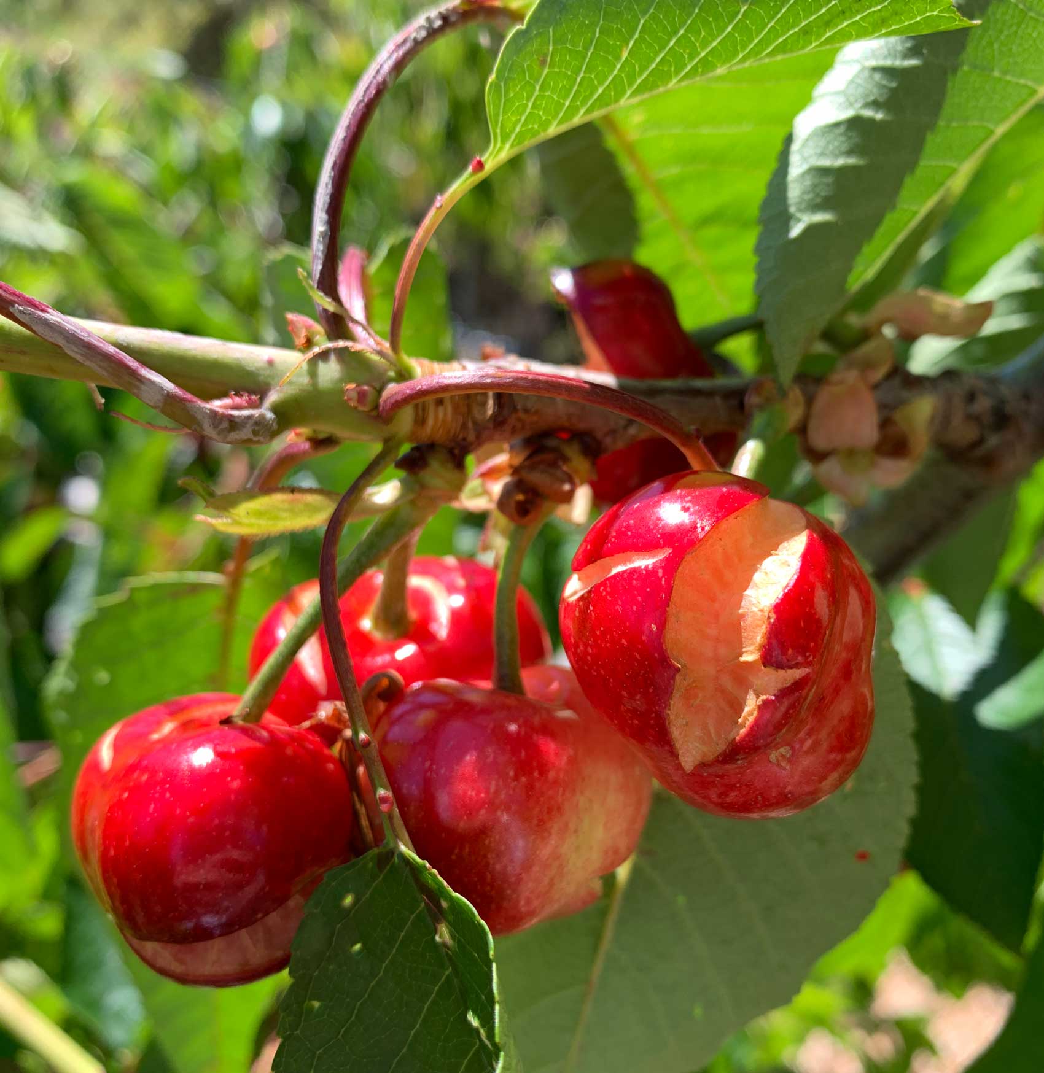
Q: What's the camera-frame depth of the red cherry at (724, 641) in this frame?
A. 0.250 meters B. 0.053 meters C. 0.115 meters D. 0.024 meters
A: C
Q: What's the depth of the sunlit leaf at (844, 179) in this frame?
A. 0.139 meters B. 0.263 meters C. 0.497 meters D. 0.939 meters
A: A
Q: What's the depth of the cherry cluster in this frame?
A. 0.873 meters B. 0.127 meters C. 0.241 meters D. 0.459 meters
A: B
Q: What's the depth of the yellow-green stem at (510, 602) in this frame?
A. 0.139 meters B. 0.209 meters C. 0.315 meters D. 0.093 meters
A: A
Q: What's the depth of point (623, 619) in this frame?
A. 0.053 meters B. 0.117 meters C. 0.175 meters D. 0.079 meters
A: B
